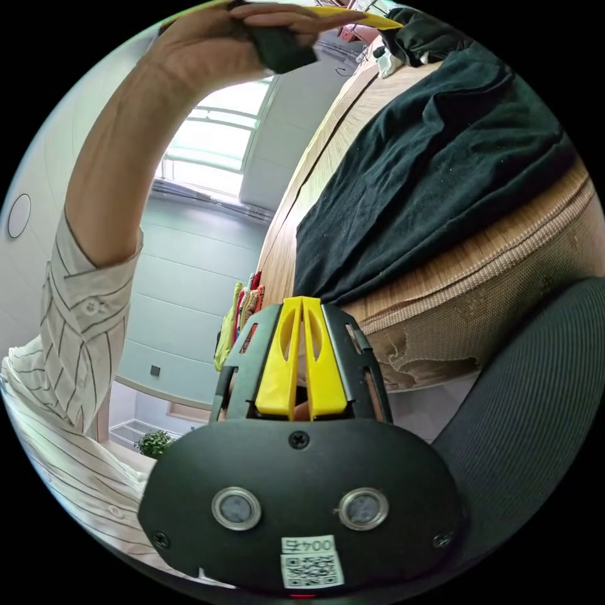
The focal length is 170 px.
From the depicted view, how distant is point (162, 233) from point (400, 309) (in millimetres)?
3501

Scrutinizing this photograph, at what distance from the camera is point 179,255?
232.0cm

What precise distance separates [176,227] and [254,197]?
58.23 inches

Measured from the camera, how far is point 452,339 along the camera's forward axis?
0.434 ft

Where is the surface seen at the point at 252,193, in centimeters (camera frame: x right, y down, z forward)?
(-88.8, -195.2, 260.6)

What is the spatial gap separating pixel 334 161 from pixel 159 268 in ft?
9.306

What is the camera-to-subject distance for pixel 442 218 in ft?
0.345

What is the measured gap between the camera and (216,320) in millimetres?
2293

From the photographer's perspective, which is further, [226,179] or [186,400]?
[226,179]

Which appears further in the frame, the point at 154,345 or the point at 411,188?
the point at 154,345

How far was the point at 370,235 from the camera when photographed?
0.198 m

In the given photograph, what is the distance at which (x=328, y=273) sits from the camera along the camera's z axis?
0.269m

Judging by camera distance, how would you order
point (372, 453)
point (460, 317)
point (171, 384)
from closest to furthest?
point (372, 453), point (460, 317), point (171, 384)

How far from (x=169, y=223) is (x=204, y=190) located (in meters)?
0.908

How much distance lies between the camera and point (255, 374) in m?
0.071

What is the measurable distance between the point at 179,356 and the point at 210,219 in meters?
2.421

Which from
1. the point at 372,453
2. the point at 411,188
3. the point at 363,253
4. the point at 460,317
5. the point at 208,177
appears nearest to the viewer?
the point at 372,453

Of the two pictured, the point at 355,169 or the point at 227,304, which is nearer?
the point at 355,169

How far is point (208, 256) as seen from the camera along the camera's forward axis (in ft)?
8.393

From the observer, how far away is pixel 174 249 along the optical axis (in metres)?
2.309

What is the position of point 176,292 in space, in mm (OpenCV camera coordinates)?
(-1834, -216, 2153)

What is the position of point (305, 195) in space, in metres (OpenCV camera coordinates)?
(0.007, -0.519, 0.729)

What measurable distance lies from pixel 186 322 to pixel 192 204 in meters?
2.311
